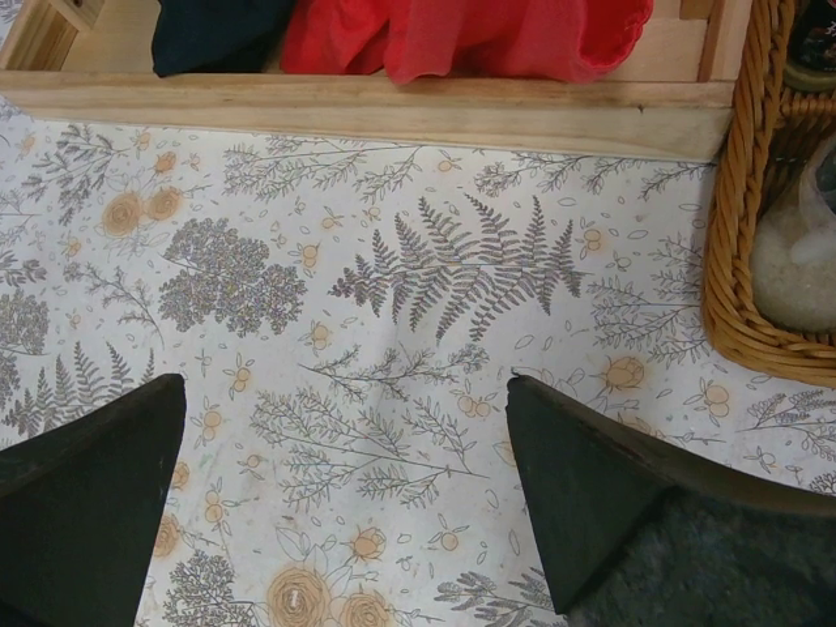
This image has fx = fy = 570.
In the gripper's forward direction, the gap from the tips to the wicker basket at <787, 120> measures 0.162 m.
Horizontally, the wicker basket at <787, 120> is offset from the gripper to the right.
